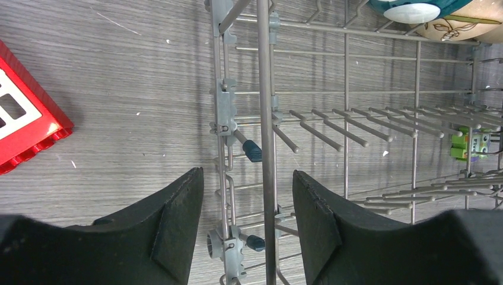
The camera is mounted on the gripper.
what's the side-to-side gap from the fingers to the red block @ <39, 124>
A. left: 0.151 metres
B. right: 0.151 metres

A

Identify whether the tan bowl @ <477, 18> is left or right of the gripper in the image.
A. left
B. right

B

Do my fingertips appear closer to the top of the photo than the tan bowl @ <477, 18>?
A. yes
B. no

B

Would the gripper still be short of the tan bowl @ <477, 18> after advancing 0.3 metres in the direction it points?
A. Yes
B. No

B

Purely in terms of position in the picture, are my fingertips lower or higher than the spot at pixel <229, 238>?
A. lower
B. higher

B

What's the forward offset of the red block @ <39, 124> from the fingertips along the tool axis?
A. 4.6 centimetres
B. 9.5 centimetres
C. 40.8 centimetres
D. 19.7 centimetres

A

